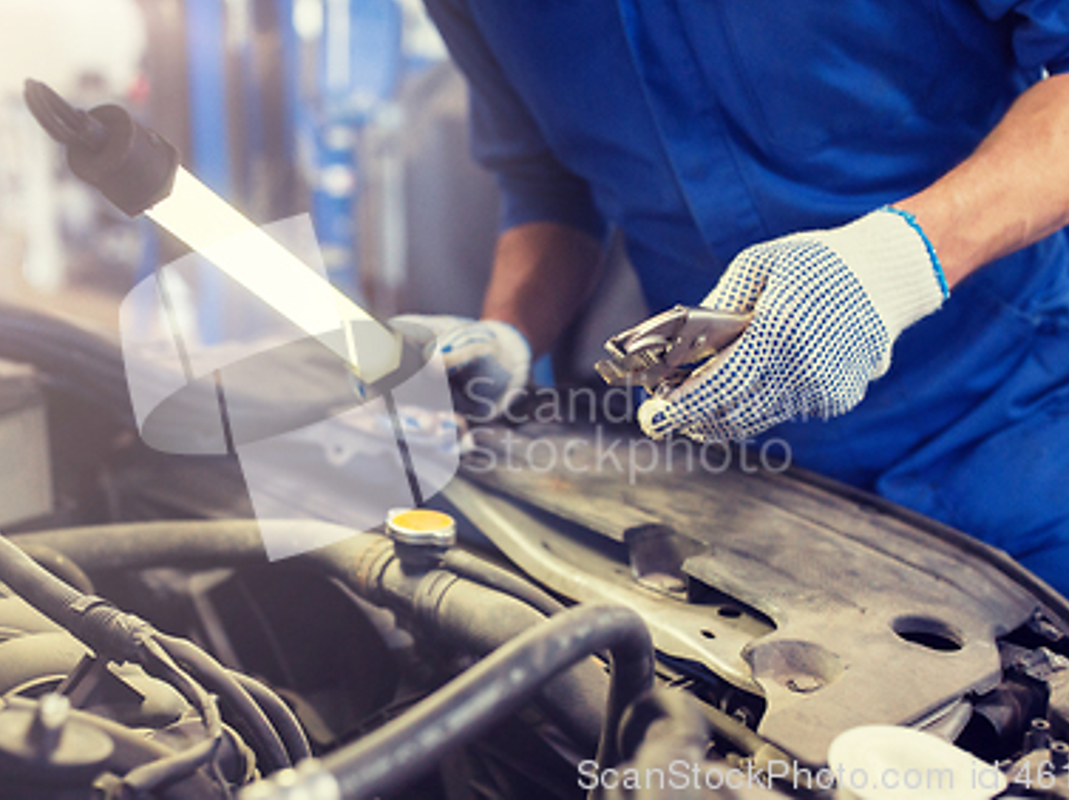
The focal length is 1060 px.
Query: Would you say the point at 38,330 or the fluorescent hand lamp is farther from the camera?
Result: the point at 38,330
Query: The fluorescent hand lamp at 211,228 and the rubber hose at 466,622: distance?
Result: 0.348 meters
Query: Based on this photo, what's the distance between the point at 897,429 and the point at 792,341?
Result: 0.410 meters
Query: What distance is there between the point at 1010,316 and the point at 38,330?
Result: 1.002 meters
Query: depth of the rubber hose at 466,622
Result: 0.740 meters
